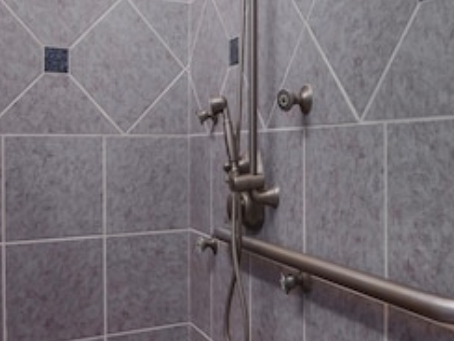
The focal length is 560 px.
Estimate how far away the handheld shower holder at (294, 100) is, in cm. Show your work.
Edge pixels: (276, 100), (313, 100)
Actual size ≈ 8.4 cm
Size in pixels = 313 - 276 = 37 px
Distance = focal length · actual size / size in pixels = 560 · 8.4 / 37 = 127.1 cm
